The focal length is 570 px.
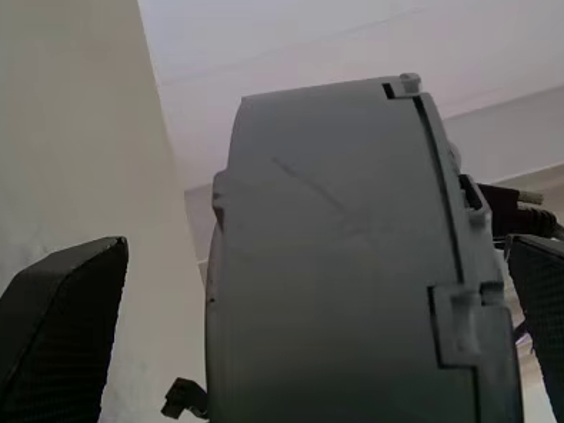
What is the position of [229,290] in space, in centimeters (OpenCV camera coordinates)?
(-0.7, 1.0, 7.4)

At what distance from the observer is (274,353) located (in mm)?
70

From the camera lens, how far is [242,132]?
9.2 centimetres

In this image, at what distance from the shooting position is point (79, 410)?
7.8cm

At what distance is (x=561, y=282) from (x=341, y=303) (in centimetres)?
3.9

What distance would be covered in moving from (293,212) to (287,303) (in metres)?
0.014

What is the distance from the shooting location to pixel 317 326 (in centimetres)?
7.1

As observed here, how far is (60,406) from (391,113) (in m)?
0.066

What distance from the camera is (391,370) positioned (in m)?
0.070

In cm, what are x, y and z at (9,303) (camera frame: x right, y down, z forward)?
(-3.5, 1.2, 7.0)

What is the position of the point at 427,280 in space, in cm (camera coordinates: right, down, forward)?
(1.9, 0.9, 7.4)

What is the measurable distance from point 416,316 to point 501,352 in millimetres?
11

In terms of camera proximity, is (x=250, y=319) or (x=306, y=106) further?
(x=306, y=106)

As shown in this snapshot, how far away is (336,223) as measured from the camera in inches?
3.09

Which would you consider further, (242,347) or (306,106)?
(306,106)

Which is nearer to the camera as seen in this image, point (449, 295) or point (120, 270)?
point (449, 295)

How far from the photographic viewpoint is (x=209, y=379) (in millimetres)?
71

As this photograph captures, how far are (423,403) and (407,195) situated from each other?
28 millimetres

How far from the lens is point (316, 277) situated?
74 millimetres

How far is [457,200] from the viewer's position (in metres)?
0.081
